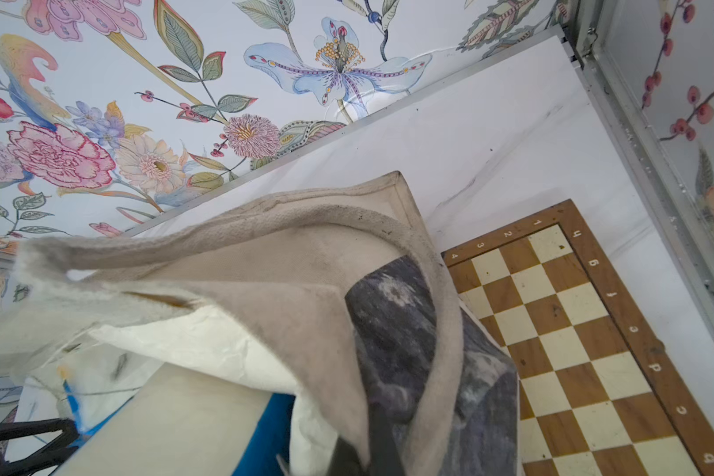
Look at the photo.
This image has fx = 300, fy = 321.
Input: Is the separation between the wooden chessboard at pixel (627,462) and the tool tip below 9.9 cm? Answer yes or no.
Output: no
